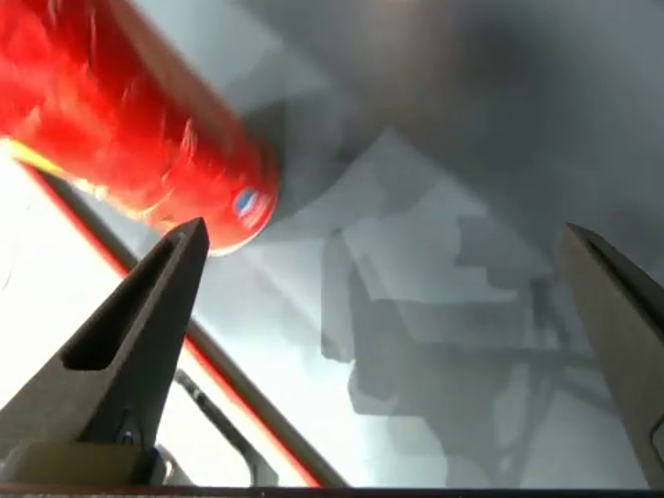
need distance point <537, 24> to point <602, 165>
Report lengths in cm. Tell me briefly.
Straight-line distance, point <537, 24> to point <602, 165>: 9.3 cm.
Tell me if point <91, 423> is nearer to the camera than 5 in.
yes
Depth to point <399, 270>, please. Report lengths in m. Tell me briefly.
The distance from the camera to point <399, 270> is 0.232 m.
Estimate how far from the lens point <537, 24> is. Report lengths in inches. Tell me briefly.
Point <537, 24> is at a depth of 10.1 in.
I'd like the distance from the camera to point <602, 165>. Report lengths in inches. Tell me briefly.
From the viewpoint of this photo, point <602, 165> is 9.2 in away.
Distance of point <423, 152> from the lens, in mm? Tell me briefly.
The distance between the lens and point <423, 152> is 247 mm.
